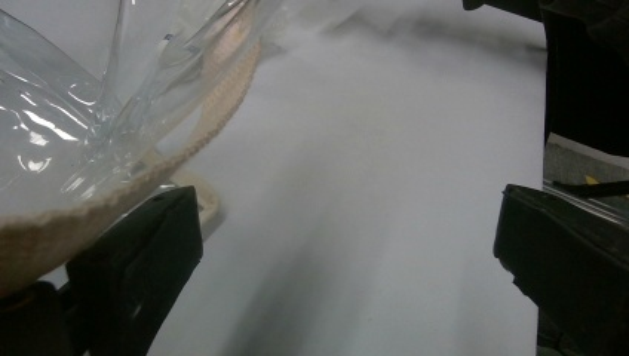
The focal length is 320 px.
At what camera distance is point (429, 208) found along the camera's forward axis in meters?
0.200

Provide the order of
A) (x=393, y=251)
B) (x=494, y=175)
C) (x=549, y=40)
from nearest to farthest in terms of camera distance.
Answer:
(x=393, y=251), (x=494, y=175), (x=549, y=40)

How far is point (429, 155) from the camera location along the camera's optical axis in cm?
23.4

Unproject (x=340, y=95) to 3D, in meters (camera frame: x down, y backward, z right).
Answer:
(-0.069, -0.268, 0.021)

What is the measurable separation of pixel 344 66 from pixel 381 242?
187 mm

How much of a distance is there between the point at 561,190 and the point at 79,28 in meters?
1.289

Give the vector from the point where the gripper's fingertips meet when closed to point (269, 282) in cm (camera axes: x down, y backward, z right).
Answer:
(4.2, -3.9, -3.1)

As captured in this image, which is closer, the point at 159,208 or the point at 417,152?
the point at 159,208

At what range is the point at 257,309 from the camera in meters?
0.144

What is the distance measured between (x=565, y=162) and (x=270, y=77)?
1464 mm

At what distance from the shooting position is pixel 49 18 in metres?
0.283

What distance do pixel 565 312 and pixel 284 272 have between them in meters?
0.113

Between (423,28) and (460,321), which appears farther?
(423,28)

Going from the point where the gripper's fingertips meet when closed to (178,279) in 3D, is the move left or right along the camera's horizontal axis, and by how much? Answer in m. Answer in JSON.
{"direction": "left", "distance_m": 0.042}

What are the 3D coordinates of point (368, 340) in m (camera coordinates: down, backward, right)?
(0.072, -0.142, 0.024)

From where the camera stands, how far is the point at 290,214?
18.1cm

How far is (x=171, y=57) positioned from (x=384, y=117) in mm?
181

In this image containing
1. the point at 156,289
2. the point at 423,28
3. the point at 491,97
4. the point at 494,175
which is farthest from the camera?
the point at 423,28

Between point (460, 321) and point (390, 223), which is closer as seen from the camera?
point (460, 321)

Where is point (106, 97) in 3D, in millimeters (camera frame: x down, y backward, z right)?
(-57, -225, -147)

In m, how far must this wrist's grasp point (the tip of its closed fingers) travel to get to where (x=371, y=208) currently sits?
0.084

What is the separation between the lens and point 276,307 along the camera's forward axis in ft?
0.478

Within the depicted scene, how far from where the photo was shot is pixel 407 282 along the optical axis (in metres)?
0.164

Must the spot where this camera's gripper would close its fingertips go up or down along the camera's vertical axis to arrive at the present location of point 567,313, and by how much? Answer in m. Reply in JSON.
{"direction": "down", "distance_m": 0.022}

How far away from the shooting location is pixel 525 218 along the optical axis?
78 mm

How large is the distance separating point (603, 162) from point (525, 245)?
1701mm

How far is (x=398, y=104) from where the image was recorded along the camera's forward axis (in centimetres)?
27.2
